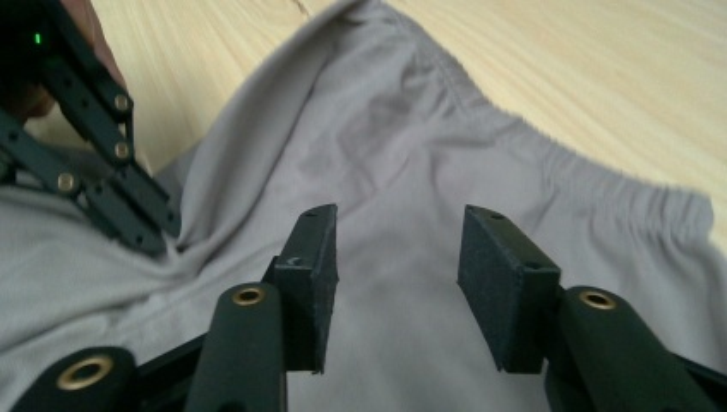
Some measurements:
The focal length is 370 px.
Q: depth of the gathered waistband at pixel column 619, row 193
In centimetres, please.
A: 20.6 centimetres
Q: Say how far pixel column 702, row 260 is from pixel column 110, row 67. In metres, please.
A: 0.299 metres
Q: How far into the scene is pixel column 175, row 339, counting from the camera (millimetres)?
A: 164 millimetres
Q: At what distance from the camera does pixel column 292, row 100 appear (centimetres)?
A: 24.2 centimetres
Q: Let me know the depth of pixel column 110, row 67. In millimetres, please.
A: 171 millimetres
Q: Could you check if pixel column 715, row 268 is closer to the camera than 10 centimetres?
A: no
